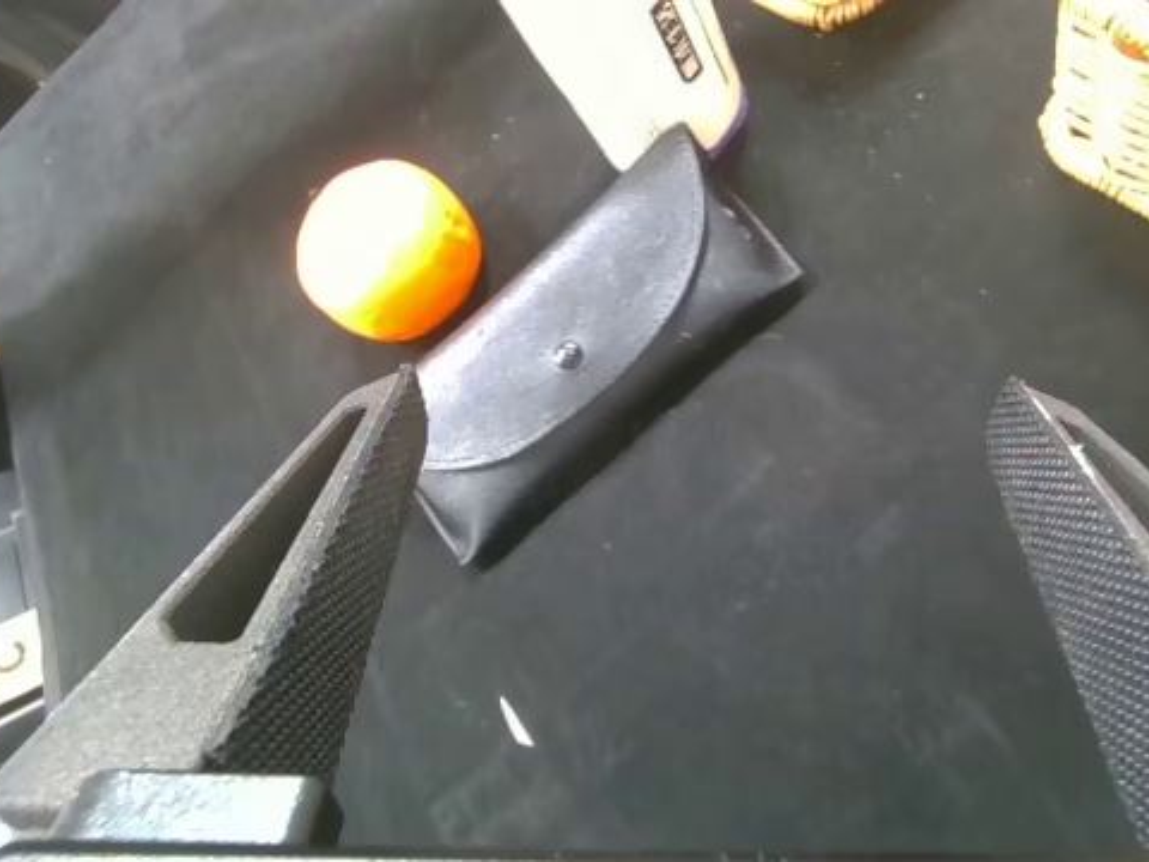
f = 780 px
Looking at the picture, what's the actual width of the orange (millimetres)?
approximately 75 mm
checking depth order, the orange or the black pouch nearer the camera?
the black pouch
Please compute the straight-line distance between the orange at pixel [391, 247] and the black pouch at pixel [666, 266]. Use millimetres.
approximately 117 mm
